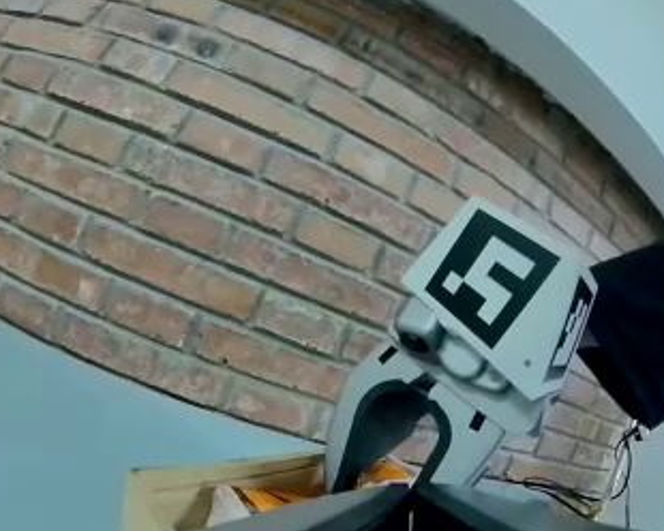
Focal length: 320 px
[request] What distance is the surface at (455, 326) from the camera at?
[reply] About 14.1 cm from the camera.
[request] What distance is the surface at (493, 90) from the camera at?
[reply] About 49.9 cm from the camera.
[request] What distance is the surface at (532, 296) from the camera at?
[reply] About 11.6 cm from the camera.
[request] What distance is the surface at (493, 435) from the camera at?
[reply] About 13.1 cm from the camera.
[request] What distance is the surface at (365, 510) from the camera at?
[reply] About 7.6 cm from the camera.
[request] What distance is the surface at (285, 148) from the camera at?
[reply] About 44.1 cm from the camera.
